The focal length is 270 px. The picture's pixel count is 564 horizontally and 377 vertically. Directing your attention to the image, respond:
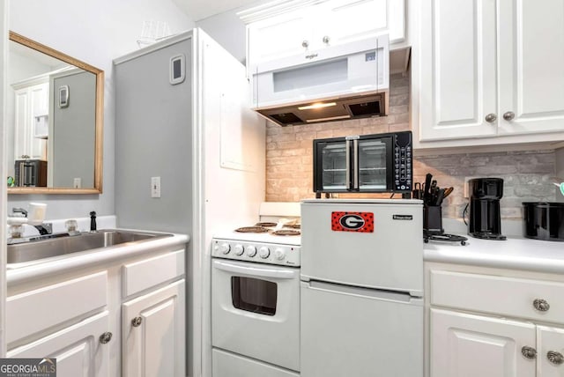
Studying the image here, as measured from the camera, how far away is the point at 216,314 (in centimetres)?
166

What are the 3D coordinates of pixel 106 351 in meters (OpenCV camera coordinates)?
(-0.76, 0.70, 1.17)

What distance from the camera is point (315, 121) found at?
2088mm

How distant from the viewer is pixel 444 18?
149cm

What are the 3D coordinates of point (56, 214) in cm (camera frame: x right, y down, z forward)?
(-129, 15, 156)

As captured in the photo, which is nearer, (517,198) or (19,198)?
(19,198)

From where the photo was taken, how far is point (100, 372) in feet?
3.75

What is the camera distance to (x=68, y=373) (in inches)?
40.5

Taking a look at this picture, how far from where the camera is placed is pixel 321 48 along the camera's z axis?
5.65 ft

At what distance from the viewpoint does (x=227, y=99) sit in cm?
185

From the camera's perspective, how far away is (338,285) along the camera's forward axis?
4.50 feet

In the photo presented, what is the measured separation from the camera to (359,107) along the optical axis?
1799 millimetres

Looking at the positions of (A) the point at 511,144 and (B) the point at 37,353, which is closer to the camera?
(B) the point at 37,353

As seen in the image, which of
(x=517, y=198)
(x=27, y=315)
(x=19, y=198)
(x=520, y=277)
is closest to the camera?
(x=27, y=315)

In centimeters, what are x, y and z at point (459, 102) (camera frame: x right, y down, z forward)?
(96, -47, 148)

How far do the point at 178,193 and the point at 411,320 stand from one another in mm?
1394

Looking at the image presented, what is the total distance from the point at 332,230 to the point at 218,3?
2229 millimetres

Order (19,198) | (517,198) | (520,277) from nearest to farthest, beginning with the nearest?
(520,277) < (19,198) < (517,198)

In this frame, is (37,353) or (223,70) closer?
(37,353)

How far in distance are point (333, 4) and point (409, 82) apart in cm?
72

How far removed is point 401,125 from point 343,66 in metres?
0.64

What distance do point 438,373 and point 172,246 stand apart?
143 cm

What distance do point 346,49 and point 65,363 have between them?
1.97 metres
